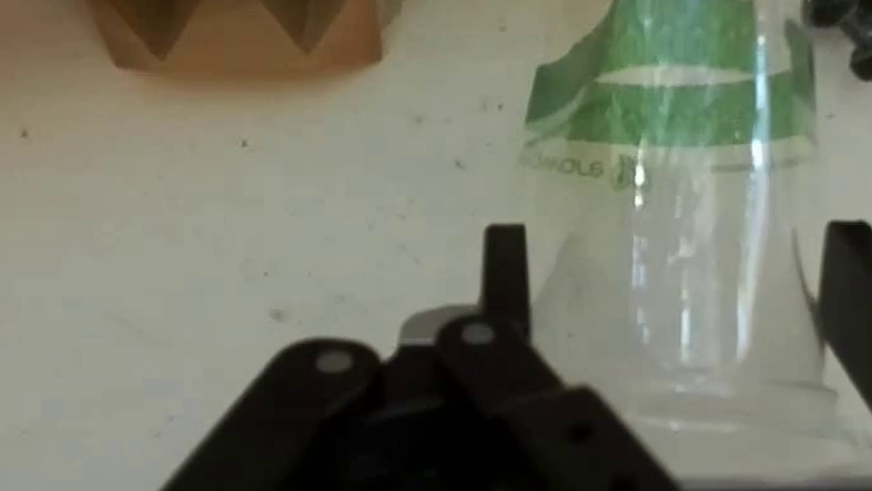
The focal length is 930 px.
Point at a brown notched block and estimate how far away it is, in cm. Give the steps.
Position in the image: (234, 23)
Opposite edges: (98, 27), (380, 24)
Size in pixels = sqrt((380 - 98)**2 + (27 - 24)**2) = 282 px
Physical size ~ 6.4 cm
Distance = focal length * physical size / size in pixels = 930 * 6.4 / 282 = 21.1 cm
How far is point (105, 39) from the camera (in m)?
0.220
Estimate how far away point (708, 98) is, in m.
0.182
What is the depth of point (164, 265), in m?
0.237
